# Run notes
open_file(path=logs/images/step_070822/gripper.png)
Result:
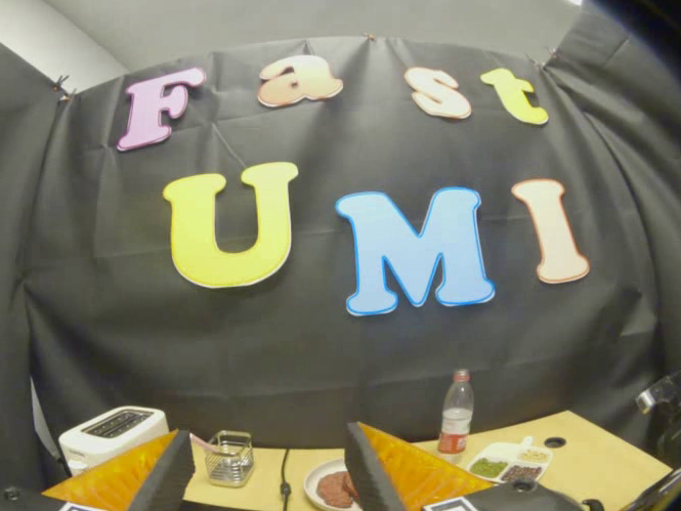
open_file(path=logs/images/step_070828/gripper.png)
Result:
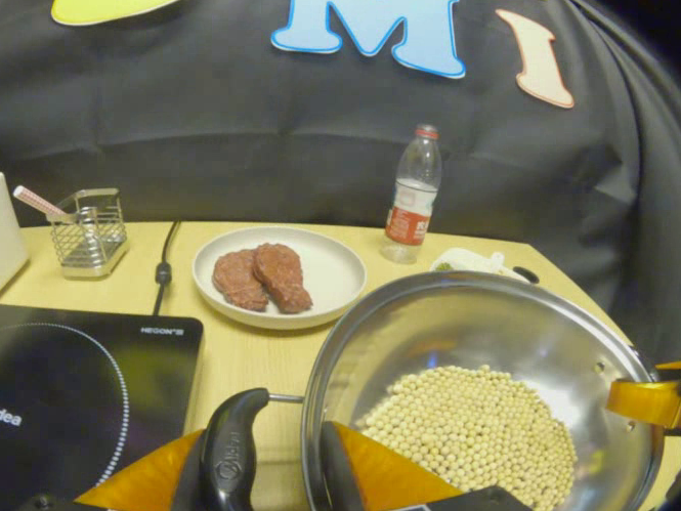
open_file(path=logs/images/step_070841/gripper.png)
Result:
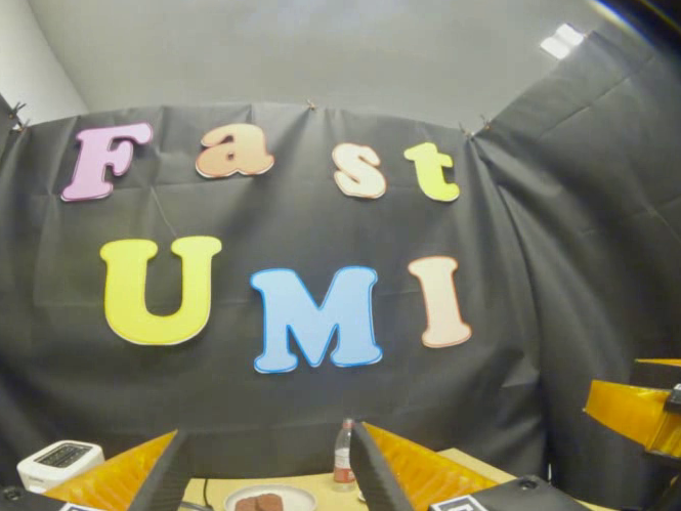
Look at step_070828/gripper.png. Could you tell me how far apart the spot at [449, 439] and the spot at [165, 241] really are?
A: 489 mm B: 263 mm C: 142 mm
A
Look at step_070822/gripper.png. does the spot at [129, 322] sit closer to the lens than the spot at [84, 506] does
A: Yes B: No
B
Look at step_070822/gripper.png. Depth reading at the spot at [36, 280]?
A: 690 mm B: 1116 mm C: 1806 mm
A
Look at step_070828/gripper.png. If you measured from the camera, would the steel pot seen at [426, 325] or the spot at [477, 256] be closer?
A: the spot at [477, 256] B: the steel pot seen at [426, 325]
B
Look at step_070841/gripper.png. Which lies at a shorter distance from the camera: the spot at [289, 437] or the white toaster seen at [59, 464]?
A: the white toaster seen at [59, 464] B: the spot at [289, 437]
A
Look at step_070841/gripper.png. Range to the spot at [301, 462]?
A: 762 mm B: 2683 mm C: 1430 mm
A
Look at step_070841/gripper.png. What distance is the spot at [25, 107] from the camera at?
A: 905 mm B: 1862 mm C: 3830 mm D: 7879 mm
A
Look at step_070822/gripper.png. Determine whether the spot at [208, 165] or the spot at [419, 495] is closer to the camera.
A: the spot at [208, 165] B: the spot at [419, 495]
B
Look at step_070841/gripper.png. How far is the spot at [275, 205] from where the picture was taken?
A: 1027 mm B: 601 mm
A
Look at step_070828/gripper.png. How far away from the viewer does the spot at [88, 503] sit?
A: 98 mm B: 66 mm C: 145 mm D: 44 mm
D
